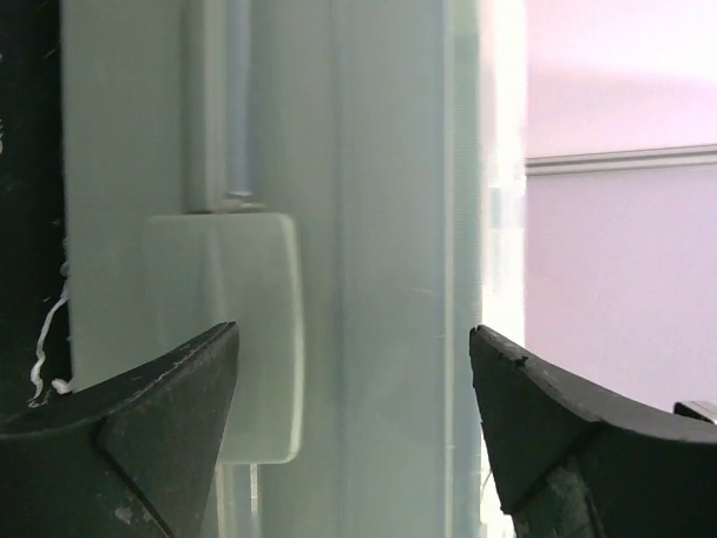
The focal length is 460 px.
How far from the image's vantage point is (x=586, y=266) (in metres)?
0.870

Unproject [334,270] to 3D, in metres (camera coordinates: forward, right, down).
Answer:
(0.172, -0.009, 0.001)

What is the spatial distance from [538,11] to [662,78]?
9.56 inches

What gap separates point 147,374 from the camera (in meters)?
0.097

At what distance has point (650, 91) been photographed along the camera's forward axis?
65.5 cm

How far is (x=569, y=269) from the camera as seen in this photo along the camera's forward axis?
0.879 metres

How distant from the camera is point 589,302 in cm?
86.0

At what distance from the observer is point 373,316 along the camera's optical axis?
16.9 cm

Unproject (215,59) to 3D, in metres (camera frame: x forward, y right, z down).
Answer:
(0.171, -0.053, -0.078)

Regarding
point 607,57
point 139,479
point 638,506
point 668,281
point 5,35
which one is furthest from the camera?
point 668,281

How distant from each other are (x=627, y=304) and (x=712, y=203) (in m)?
0.229

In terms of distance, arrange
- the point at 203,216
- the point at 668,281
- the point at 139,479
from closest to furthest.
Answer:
the point at 139,479 < the point at 203,216 < the point at 668,281

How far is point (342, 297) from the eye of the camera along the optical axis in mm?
171

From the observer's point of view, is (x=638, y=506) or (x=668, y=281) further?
(x=668, y=281)

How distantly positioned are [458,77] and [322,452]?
0.146 m

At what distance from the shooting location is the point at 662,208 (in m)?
0.838

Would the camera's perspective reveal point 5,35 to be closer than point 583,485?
No

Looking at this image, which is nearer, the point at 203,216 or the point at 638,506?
the point at 638,506

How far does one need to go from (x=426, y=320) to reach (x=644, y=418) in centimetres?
9.3

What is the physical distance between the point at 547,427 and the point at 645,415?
1.8 centimetres

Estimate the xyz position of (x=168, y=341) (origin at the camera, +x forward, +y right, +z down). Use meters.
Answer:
(0.164, -0.068, 0.026)

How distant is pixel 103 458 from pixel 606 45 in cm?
67.3

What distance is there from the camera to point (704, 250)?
31.80 inches
